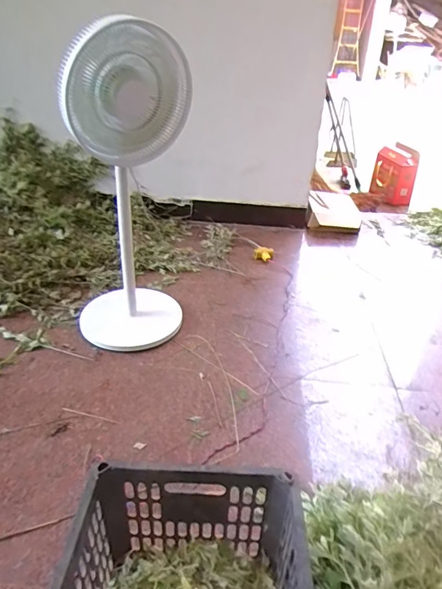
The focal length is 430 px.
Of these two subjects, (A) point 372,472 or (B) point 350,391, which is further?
(B) point 350,391

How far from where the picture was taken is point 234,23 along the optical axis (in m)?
1.950

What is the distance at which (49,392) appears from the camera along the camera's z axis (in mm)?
1177

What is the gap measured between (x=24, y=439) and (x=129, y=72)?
918mm

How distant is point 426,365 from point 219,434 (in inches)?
27.93

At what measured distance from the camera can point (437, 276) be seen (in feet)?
6.593

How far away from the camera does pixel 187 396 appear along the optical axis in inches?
47.54

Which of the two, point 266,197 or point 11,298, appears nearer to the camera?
point 11,298

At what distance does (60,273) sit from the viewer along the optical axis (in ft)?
5.243

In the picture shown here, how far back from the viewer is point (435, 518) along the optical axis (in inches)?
31.09

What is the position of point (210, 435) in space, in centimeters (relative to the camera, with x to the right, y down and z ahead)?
(-2.8, 35.9, 110.1)

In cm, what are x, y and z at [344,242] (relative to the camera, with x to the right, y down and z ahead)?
(60.7, -25.3, 212.6)

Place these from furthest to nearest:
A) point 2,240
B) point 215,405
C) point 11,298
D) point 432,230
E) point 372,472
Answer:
point 432,230 → point 2,240 → point 11,298 → point 215,405 → point 372,472

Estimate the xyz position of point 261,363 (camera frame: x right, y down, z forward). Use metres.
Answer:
(0.124, 0.212, 1.331)

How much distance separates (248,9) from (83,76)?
4.236ft

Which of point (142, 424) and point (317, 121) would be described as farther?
point (317, 121)

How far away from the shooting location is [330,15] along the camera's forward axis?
6.307ft

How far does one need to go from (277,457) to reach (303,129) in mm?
1569

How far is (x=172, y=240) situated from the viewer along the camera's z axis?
199.2cm

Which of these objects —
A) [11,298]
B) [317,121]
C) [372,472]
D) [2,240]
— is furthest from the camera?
[317,121]

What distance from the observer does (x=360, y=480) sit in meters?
1.004

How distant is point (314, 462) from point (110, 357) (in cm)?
64.4

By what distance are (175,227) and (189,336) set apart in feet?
2.697
